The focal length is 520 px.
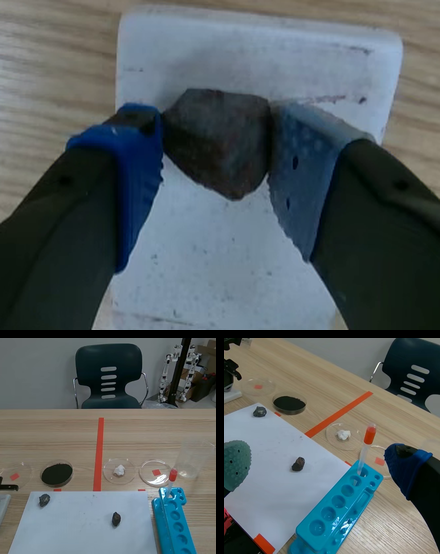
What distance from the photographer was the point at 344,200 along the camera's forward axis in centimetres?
11.3

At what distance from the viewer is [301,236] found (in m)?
0.132

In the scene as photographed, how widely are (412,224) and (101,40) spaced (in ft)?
0.272

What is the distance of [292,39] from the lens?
0.371ft

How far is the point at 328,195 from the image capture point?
118mm

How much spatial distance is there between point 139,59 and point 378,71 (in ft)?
0.171

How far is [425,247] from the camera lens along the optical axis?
0.294ft

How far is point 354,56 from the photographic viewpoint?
0.113 metres

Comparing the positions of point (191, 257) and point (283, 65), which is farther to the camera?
point (191, 257)

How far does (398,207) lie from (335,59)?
0.035 metres

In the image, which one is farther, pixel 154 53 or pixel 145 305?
pixel 145 305

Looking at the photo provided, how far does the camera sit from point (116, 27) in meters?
0.126

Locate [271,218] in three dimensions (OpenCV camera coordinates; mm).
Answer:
(12, 13, 134)

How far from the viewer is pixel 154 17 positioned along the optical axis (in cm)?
11.4

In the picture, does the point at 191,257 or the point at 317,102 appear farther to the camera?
the point at 191,257

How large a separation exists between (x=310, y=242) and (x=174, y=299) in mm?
45

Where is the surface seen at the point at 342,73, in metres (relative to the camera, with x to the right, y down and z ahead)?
(0.026, -0.020, 0.115)

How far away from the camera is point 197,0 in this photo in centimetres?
12.1

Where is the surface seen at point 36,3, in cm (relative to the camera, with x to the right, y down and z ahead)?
(-4.6, -4.0, 12.4)
